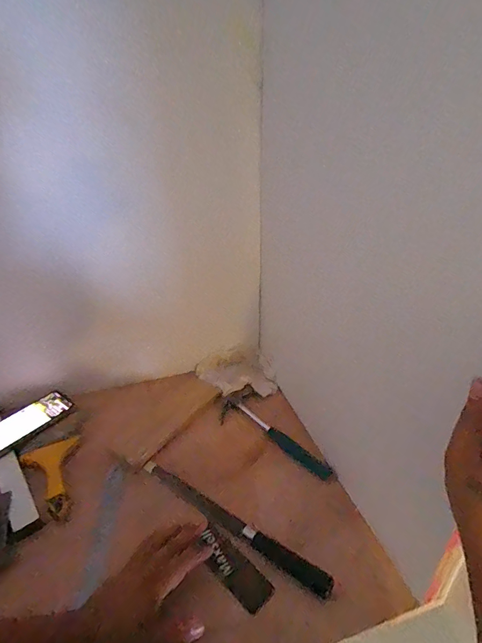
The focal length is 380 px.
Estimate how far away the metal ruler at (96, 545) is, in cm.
54.3
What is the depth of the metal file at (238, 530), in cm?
55.1
